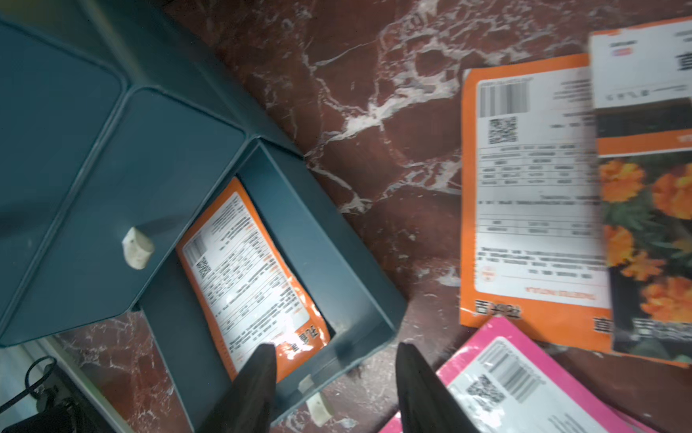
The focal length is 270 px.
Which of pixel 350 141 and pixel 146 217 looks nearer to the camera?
pixel 146 217

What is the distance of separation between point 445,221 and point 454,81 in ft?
0.328

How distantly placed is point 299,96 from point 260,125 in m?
0.070

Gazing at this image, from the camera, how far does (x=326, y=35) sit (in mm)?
246

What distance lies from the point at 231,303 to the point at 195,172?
5.62 inches

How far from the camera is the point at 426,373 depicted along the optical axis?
81 mm

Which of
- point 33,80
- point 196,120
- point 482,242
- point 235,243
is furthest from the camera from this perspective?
point 235,243

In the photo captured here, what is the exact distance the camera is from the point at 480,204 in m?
0.192

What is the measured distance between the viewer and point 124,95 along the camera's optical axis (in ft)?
0.364

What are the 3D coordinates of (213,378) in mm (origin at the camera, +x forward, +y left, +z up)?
(246, 122, -138)

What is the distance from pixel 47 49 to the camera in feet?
0.283

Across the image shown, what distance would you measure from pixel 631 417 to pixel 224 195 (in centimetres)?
33.4

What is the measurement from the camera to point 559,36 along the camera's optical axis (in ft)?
0.593

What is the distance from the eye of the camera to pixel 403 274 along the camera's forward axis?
21.5 cm

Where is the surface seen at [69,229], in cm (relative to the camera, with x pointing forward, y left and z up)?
(13.4, 14.6, -0.7)

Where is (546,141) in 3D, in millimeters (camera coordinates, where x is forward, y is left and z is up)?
(179, -131, 46)

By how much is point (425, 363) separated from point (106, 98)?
15.7cm

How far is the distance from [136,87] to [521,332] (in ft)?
0.805

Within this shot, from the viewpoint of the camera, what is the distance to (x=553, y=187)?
0.176 meters

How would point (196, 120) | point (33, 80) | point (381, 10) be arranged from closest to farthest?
point (33, 80)
point (196, 120)
point (381, 10)

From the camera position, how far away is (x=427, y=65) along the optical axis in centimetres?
21.1

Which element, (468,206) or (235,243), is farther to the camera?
(235,243)
